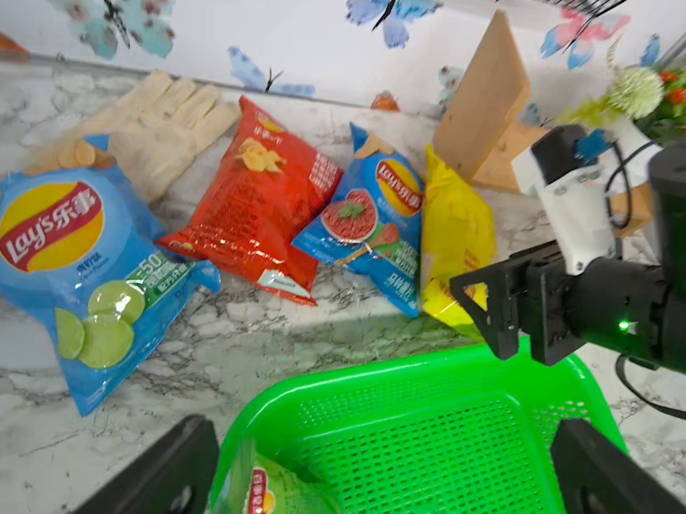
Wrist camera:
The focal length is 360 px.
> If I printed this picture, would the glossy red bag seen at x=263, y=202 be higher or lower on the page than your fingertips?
higher
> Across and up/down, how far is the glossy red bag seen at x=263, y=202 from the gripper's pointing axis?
128 millimetres to the left / 63 millimetres down
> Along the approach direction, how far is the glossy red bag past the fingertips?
approx. 296 millimetres
